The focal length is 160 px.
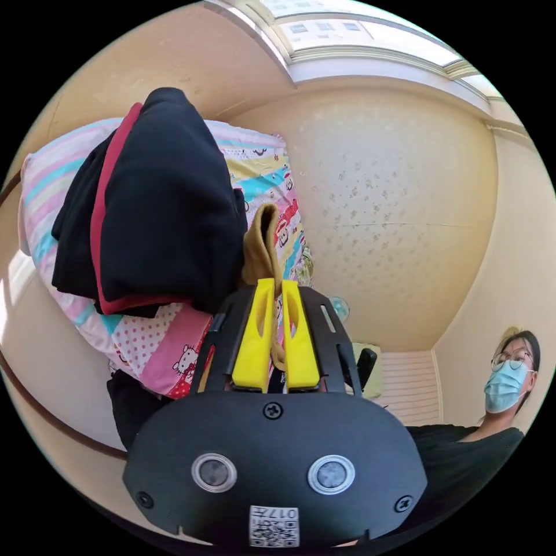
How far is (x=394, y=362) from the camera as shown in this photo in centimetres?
210.7

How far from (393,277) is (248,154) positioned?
171.9cm

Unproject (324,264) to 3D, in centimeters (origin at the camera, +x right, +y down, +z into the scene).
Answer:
(45.6, -21.4, 166.6)

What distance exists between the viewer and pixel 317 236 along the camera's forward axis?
4.908 feet

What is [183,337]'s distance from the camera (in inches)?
13.60

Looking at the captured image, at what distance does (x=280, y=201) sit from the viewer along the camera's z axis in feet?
3.190

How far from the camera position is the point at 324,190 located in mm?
1215

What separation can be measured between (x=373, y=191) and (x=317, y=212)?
1.735ft

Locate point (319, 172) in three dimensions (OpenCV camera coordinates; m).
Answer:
(0.317, -0.913, 1.127)

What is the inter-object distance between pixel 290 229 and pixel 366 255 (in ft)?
2.801

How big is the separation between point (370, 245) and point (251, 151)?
129.7 centimetres

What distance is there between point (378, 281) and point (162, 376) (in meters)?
1.894

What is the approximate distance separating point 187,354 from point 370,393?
2.417 metres

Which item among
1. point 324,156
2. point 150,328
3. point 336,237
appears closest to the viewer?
point 150,328

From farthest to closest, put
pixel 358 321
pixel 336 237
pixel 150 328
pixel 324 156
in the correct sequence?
1. pixel 358 321
2. pixel 336 237
3. pixel 324 156
4. pixel 150 328

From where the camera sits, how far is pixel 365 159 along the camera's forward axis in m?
0.952

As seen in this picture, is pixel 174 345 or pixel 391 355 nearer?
pixel 174 345

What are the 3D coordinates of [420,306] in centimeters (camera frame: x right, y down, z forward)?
(175.0, 26.7, 158.9)

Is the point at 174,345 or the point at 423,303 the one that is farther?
the point at 423,303

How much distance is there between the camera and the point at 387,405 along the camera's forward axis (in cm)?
165.5

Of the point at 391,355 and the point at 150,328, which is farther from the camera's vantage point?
the point at 391,355

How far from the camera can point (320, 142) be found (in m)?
0.959

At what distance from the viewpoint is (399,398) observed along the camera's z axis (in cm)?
165.5
